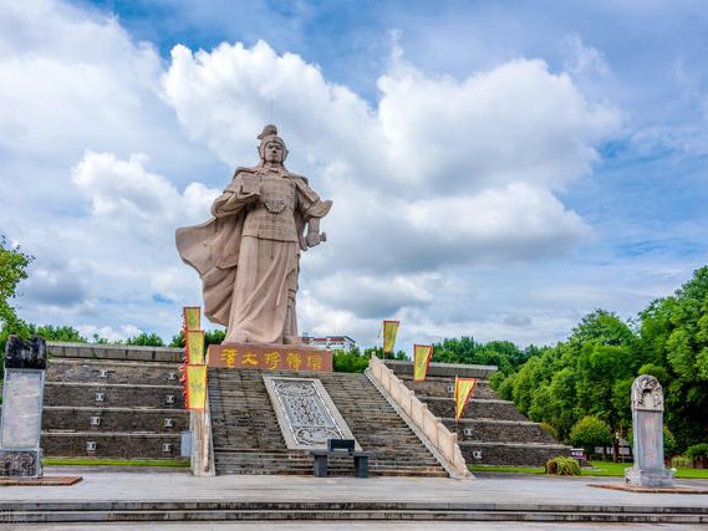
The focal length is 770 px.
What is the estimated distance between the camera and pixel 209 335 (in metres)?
68.6

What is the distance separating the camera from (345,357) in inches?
2351

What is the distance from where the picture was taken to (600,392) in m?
44.9

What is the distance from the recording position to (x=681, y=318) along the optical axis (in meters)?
39.5

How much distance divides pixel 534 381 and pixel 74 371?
127 ft

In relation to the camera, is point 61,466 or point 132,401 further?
point 132,401

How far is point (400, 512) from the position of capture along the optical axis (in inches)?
508

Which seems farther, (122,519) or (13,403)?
(13,403)

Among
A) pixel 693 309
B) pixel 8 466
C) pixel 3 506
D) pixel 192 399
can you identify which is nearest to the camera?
pixel 3 506

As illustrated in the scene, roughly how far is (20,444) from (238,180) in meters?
15.9

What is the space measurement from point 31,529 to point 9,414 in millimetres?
6400

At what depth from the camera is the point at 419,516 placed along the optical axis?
13.0 metres

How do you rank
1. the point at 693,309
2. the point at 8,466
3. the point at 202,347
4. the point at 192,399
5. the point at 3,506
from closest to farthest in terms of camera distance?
the point at 3,506 < the point at 8,466 < the point at 192,399 < the point at 202,347 < the point at 693,309

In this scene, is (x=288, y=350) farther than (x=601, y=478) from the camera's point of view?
Yes

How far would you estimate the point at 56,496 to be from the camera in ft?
41.9

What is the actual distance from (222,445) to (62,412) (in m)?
7.30

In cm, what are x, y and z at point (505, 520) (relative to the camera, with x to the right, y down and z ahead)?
(262, 440, 1326)

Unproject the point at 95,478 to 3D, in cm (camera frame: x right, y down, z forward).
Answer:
(-593, 488, 1765)

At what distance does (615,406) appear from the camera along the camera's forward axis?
43.4 meters

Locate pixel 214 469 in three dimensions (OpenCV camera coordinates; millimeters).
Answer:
(-3487, 5106, 19253)

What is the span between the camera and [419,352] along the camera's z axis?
2847 cm

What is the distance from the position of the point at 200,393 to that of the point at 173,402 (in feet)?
21.3

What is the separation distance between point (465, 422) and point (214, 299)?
1114 centimetres
